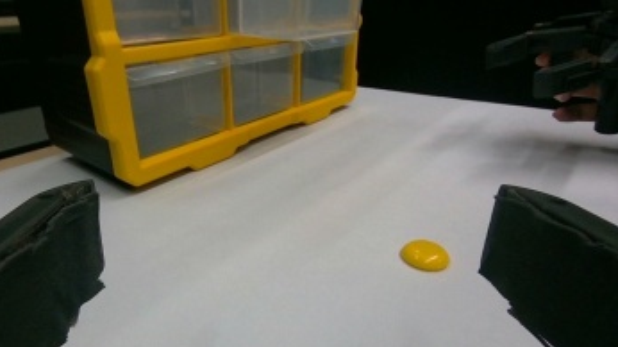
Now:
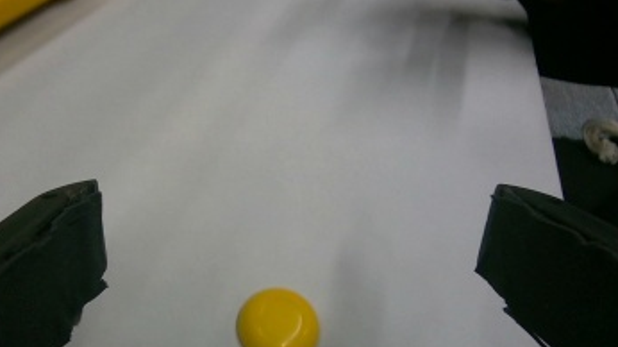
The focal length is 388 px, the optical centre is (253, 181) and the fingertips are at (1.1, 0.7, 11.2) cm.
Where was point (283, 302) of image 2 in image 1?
[427, 246]
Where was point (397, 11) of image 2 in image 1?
[518, 141]
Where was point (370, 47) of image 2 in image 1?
[492, 157]
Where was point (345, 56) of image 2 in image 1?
[473, 160]
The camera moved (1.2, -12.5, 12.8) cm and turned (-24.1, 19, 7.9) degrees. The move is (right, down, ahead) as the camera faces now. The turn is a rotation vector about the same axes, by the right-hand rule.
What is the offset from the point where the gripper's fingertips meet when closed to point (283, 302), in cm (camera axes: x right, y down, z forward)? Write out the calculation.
In image 1: (427, 246)
Lens distortion: small
With the camera's turn undone = (427, 246) rotated by (24.1, -19, -7.9) degrees = (285, 66)
Parallax in y = 66 - 302 = -236 px
Pixels from centre = 66 - 181 = -115 px
Depth = (focal length * move down - pixels from centre * move ahead) / parallax = (388 * (-12.5) - (-115) * 12.8) / (-236) = (-4850 - (-1472)) / (-236) = -3378 / (-236) = 14.3 cm
Right of the camera = (x - centre x) * depth / focal length = (283 - 253) * 14.3 / 388 = 1.1 cm
Down from the camera = (y - centre y) * depth / focal length = (302 - 181) * 14.3 / 388 = 4.5 cm
Offset = (right, down, depth) - fingertips = (1.1, 4.5, 14.3) - (1.1, 0.7, 11.2) = (0.0, 3.8, 3.1) cm
Between the fingers? no
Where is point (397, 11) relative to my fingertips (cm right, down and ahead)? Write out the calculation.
In image 1: (518, 141)
Lens distortion: small
With the camera's turn undone = (518, 141) rotated by (24.1, -19, -7.9) degrees = (364, -51)
Parallax in y = -51 - 11 = -62 px
Pixels from centre = -51 - 181 = -232 px
Depth = (focal length * move down - pixels from centre * move ahead) / parallax = (388 * (-12.5) - (-232) * 12.8) / (-62) = (-4850 - (-2969.6)) / (-62) = -1880.4 / (-62) = 30.3 cm
Right of the camera = (x - centre x) * depth / focal length = (397 - 253) * 30.3 / 388 = 11.2 cm
Down from the camera = (y - centre y) * depth / focal length = (11 - 181) * 30.3 / 388 = -13.3 cm
Offset = (right, down, depth) - fingertips = (11.2, -13.3, 30.3) - (1.1, 0.7, 11.2) = (10.1, -14.0, 19.1) cm
Between the fingers? no
